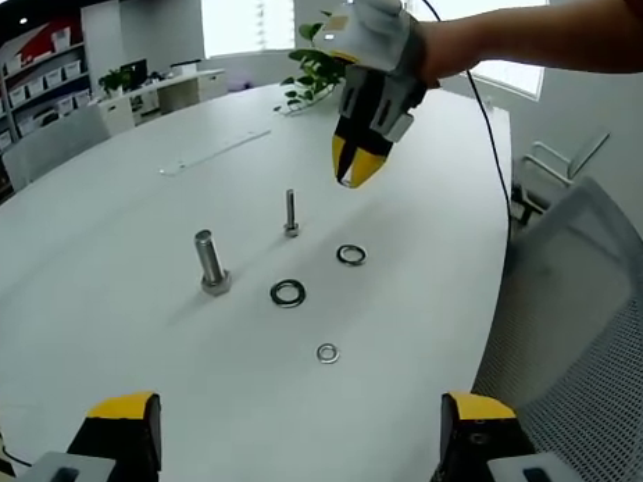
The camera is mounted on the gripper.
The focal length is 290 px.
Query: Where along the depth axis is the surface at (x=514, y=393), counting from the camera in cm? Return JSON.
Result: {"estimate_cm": 19.5}
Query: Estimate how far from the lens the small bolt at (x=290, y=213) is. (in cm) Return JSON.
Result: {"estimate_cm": 34.0}
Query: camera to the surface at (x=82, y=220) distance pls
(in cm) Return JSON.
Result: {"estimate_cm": 39.0}
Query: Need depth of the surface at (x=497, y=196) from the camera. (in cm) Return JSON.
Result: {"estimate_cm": 49.6}
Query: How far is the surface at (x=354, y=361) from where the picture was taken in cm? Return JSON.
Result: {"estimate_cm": 22.8}
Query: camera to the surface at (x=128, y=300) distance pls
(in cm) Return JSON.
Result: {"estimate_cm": 26.3}
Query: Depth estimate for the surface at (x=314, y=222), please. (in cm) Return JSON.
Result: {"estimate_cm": 38.1}
